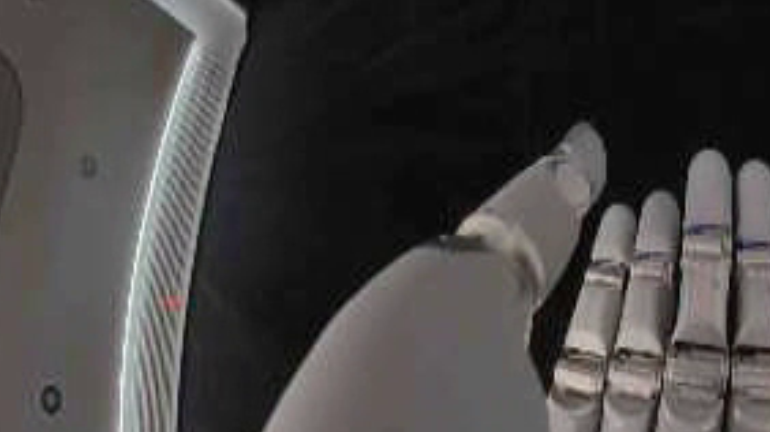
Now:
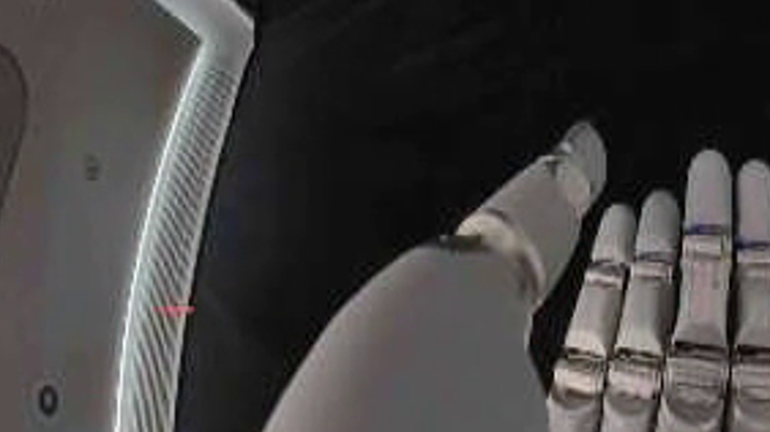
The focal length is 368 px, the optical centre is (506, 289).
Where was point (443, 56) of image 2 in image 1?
[438, 38]
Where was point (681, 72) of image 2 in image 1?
[674, 45]
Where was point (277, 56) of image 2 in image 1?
[271, 47]
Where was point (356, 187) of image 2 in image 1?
[353, 171]
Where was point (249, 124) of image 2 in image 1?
[245, 116]
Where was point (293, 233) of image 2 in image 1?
[292, 221]
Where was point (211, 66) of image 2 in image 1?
[205, 60]
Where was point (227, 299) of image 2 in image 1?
[227, 291]
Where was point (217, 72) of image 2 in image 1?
[211, 65]
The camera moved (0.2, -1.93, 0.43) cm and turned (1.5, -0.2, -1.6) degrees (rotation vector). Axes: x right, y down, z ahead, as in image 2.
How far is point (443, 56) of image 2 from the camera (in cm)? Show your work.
Match in image 1: (438, 38)
Lens distortion: too large to triangulate
Estimated depth ≈ 83.6 cm
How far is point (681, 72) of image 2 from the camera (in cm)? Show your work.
Match in image 1: (674, 45)
Lens distortion: too large to triangulate
Estimated depth ≈ 61.6 cm
